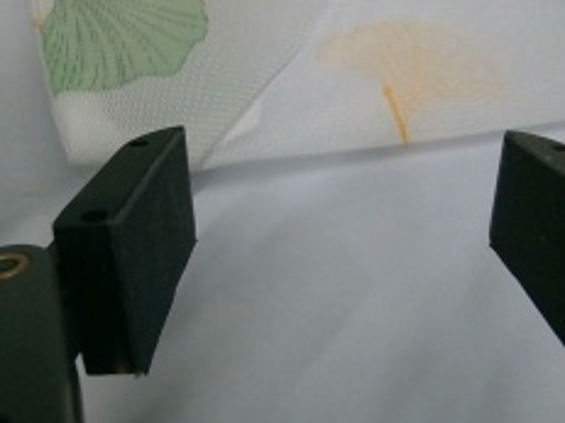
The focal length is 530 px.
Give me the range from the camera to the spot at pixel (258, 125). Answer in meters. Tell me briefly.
Depth: 0.141 m.
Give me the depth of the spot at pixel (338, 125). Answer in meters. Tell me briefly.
Estimated at 0.144 m.
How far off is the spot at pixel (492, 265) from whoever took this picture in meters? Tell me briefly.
0.136 m, roughly.
